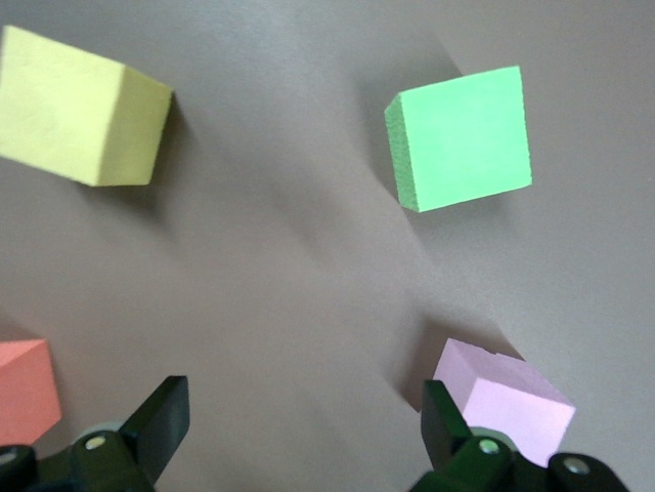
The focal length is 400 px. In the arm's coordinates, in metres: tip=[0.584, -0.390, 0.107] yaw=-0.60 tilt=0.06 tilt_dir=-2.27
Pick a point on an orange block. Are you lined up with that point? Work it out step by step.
Orange block: pixel (20, 390)
Where the gripper would land: (317, 315)
Error right in the picture ≈ -0.195 m
Error up in the picture ≈ -0.040 m
Picture right, in the arm's axes = (cos(yaw), sin(yaw)) = (cos(-0.60), sin(-0.60)) = (0.825, -0.565)
Picture up, in the arm's axes = (-sin(yaw), cos(yaw)) = (0.565, 0.825)
Move = error right · picture right + error up · picture up = -0.195 · (0.825, -0.565) + (-0.040) · (0.565, 0.825) = (-0.183, 0.077) m
Goal = tip + move = (0.584, -0.390) + (-0.183, 0.077) = (0.401, -0.313) m
Length of the move = √((-0.183)² + 0.077²) = 0.199 m
Lined up (within 0.02 m)? 0.199 ≥ 0.02, so no
